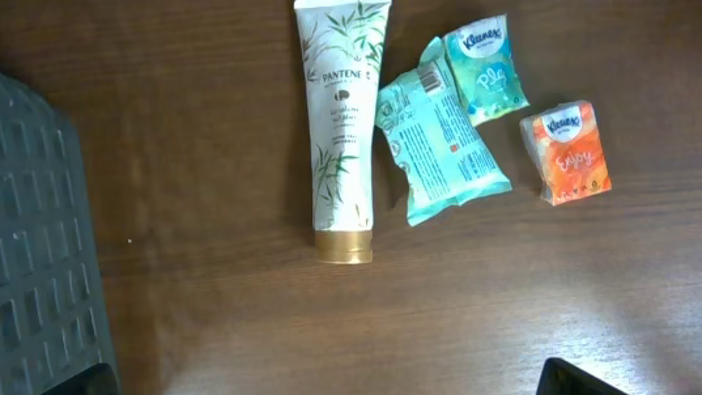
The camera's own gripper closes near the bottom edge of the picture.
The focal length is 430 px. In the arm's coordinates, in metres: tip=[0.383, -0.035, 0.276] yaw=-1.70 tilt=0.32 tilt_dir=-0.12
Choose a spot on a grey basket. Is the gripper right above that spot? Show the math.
Grey basket: pixel (9, 317)
Going straight down, the gripper lands at: (331, 238)
Offset right in the picture ≈ -0.185 m
Offset up in the picture ≈ -0.035 m
Picture right, in the arm's axes = (cos(yaw), sin(yaw)) = (cos(-1.70), sin(-1.70)) = (-0.129, -0.992)
Picture up, in the arm's axes = (-sin(yaw), cos(yaw)) = (0.992, -0.129)
Move = offset right × picture right + offset up × picture up = -0.185 × (-0.129, -0.992) + (-0.035) × (0.992, -0.129) = (-0.011, 0.188) m
Goal = tip + move = (0.383, -0.035) + (-0.011, 0.188) = (0.372, 0.153) m
Length of the move = √((-0.011)² + 0.188²) = 0.188 m
Lined up (within 0.02 m)? 0.188 ≥ 0.02, so no
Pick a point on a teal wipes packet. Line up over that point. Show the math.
Teal wipes packet: pixel (442, 156)
Going straight down, the gripper lands at: (331, 238)
Offset right in the picture ≈ 0.085 m
Offset up in the picture ≈ 0.063 m
Picture right, in the arm's axes = (cos(yaw), sin(yaw)) = (cos(-1.70), sin(-1.70)) = (-0.129, -0.992)
Picture up, in the arm's axes = (-sin(yaw), cos(yaw)) = (0.992, -0.129)
Move = offset right × picture right + offset up × picture up = 0.085 × (-0.129, -0.992) + 0.063 × (0.992, -0.129) = (0.052, -0.092) m
Goal = tip + move = (0.383, -0.035) + (0.052, -0.092) = (0.435, -0.127) m
Length of the move = √(0.052² + (-0.092)²) = 0.106 m
Lined up already (within 0.02 m)? 0.106 ≥ 0.02, so no
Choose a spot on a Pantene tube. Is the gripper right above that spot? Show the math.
Pantene tube: pixel (340, 22)
Going straight down, the gripper lands at: (331, 238)
Offset right in the picture ≈ 0.005 m
Offset up in the picture ≈ 0.165 m
Picture right, in the arm's axes = (cos(yaw), sin(yaw)) = (cos(-1.70), sin(-1.70)) = (-0.129, -0.992)
Picture up, in the arm's axes = (-sin(yaw), cos(yaw)) = (0.992, -0.129)
Move = offset right × picture right + offset up × picture up = 0.005 × (-0.129, -0.992) + 0.165 × (0.992, -0.129) = (0.163, -0.026) m
Goal = tip + move = (0.383, -0.035) + (0.163, -0.026) = (0.546, -0.061) m
Length of the move = √(0.163² + (-0.026)²) = 0.165 m
Lined up (within 0.02 m)? 0.165 ≥ 0.02, so no
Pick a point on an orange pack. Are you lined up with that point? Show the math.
Orange pack: pixel (561, 137)
Going straight down, the gripper lands at: (331, 238)
Offset right in the picture ≈ 0.182 m
Offset up in the picture ≈ 0.080 m
Picture right, in the arm's axes = (cos(yaw), sin(yaw)) = (cos(-1.70), sin(-1.70)) = (-0.129, -0.992)
Picture up, in the arm's axes = (-sin(yaw), cos(yaw)) = (0.992, -0.129)
Move = offset right × picture right + offset up × picture up = 0.182 × (-0.129, -0.992) + 0.080 × (0.992, -0.129) = (0.056, -0.191) m
Goal = tip + move = (0.383, -0.035) + (0.056, -0.191) = (0.439, -0.226) m
Length of the move = √(0.056² + (-0.191)²) = 0.199 m
Lined up (within 0.02 m)? 0.199 ≥ 0.02, so no
